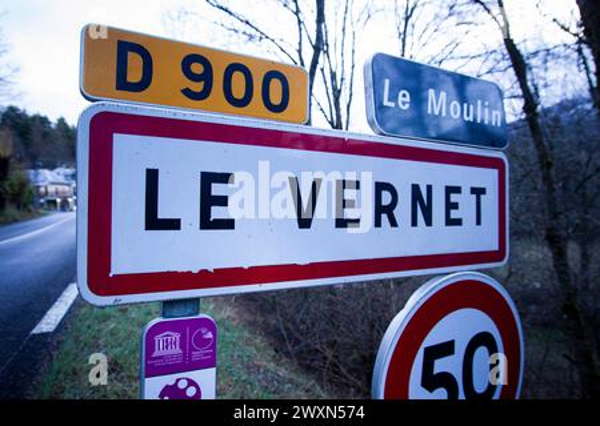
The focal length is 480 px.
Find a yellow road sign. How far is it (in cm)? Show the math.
Pixel: (190, 77)
Opposite edges: (83, 59), (307, 96)
Size in the image = √((307 - 83)² + (96 - 59)²) = 227 px
Real size ≈ 62.0 cm
Depth = focal length · real size / size in the image = 480 · 62.0 / 227 = 131.1 cm
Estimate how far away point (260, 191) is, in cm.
120.5
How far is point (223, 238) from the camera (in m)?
1.146
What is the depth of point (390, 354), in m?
1.273
